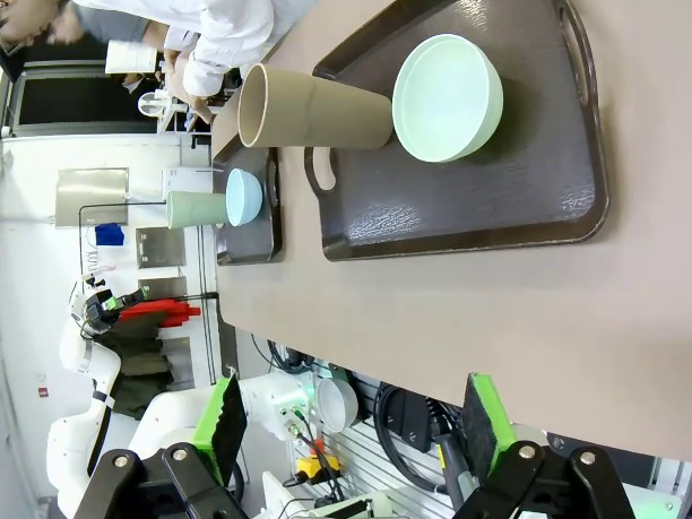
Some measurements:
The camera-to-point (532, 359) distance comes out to 327 millimetres.
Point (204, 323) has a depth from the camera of 4300 millimetres.
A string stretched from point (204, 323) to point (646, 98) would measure 4523 millimetres.
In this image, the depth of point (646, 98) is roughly 223 millimetres.
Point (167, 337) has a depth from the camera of 4111 millimetres.
